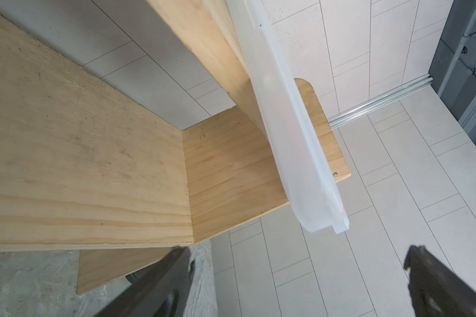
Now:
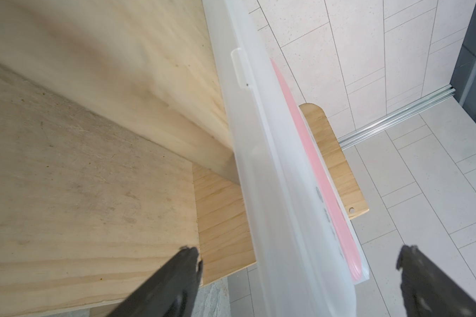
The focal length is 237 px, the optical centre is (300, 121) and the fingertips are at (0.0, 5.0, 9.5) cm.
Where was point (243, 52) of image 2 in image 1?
[254, 0]
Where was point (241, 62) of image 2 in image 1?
[254, 8]
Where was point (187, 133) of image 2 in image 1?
[219, 49]
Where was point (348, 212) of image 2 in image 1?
[333, 175]
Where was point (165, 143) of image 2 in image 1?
[202, 57]
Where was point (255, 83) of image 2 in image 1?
[266, 26]
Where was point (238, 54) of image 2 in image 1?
[251, 1]
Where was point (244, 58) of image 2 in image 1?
[256, 4]
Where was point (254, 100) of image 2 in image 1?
[266, 39]
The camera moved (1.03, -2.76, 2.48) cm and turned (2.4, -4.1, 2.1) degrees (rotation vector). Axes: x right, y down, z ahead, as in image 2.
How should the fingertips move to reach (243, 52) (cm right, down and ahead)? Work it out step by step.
In image 1: (254, 0)
Lens distortion: small, but non-square pixels can throw off triangulation
Depth by eye ≈ 12.8 cm
Right of the camera ≈ -3.1 cm
Down from the camera ≈ -3.5 cm
From the fingertips = (right, down, depth) - fingertips = (-3.1, -3.5, 12.8) - (0.0, 5.0, 9.5) = (-3.1, -8.5, 3.3) cm
Between the fingers? no
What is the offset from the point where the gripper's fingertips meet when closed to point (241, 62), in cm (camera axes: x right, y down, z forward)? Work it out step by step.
In image 1: (254, 8)
Lens distortion: small, but non-square pixels can throw off triangulation
Depth by eye ≈ 12.5 cm
Right of the camera ≈ -3.1 cm
Down from the camera ≈ -2.9 cm
From the fingertips = (right, down, depth) - fingertips = (-3.1, -2.9, 12.5) - (0.0, 5.0, 9.5) = (-3.1, -7.9, 3.0) cm
Between the fingers? no
